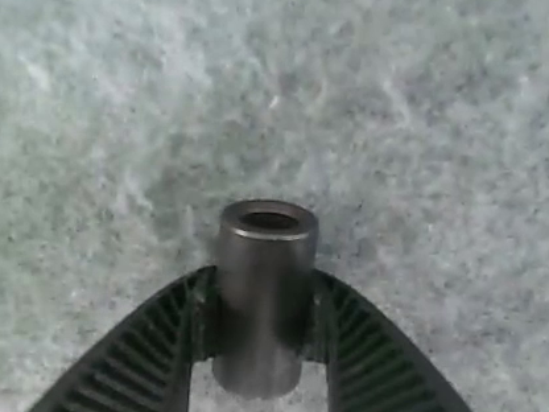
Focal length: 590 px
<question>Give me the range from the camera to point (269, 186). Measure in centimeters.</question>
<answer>12.4 cm</answer>
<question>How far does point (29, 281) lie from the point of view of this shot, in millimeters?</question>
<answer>132 mm</answer>
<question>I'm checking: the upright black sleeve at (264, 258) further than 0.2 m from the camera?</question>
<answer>no</answer>
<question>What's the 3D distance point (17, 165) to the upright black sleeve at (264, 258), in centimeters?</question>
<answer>5.8 cm</answer>
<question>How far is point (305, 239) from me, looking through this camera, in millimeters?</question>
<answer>107 mm</answer>
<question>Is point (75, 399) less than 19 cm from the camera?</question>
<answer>yes</answer>
